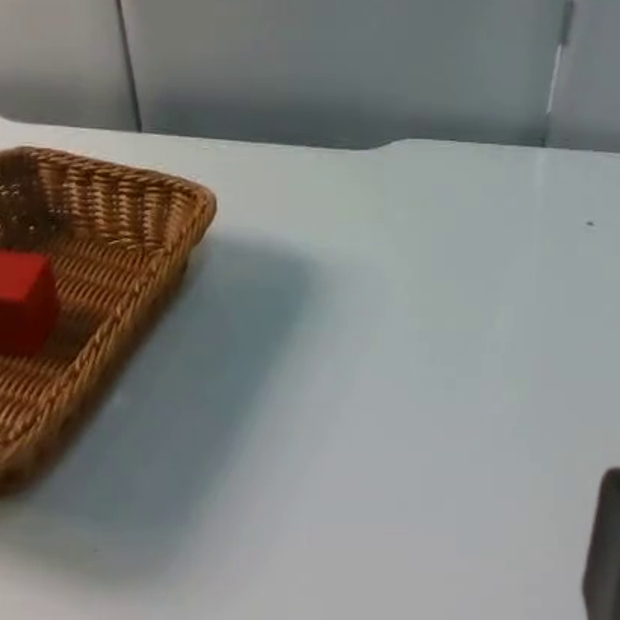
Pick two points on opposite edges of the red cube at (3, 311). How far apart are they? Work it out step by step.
True size: about 7.0 cm
Edge pixels: (0, 352), (10, 251)
Size in pixels = sqrt((10 - 0)^2 + (352 - 251)^2) = 101 px
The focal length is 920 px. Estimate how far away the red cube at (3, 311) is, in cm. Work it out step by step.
Distance = focal length * true size / size in pixels = 920 * 7.0 / 101 = 63.8 cm
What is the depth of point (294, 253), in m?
0.739
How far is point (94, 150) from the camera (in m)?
0.862
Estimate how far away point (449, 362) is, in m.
0.641
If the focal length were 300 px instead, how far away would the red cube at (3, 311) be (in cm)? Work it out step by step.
Distance = focal length * true size / size in pixels = 300 * 7.0 / 101 = 20.8 cm
